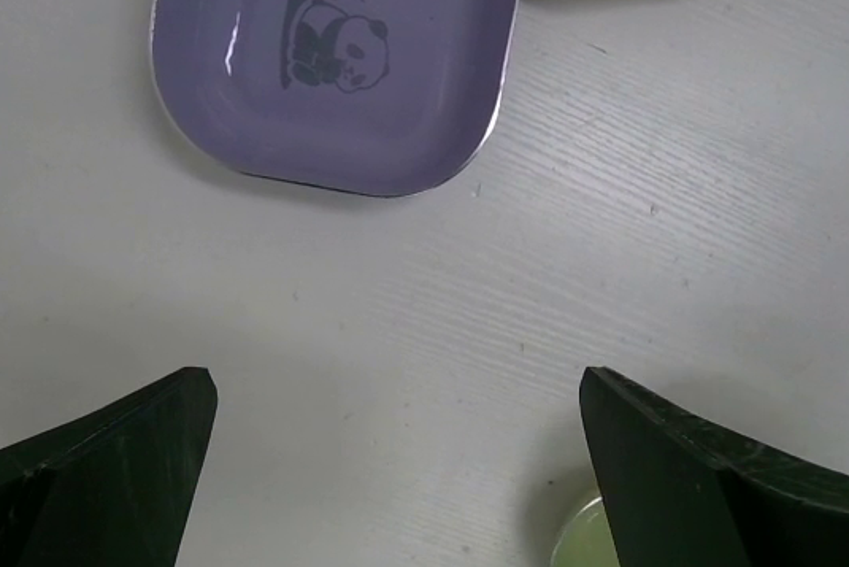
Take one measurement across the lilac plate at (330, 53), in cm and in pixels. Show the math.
Physical size: about 14.4 cm
Opposite edges: (153, 59), (505, 59)
Apparent size = 505 - 153 = 352 px
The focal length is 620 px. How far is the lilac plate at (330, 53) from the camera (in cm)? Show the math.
Distance = focal length * physical size / apparent size = 620 * 14.4 / 352 = 25.4 cm
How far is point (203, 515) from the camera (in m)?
0.307
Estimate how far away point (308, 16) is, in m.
0.277
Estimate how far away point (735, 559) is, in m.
0.080
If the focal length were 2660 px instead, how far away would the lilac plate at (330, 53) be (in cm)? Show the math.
Distance = focal length * physical size / apparent size = 2660 * 14.4 / 352 = 108.8 cm
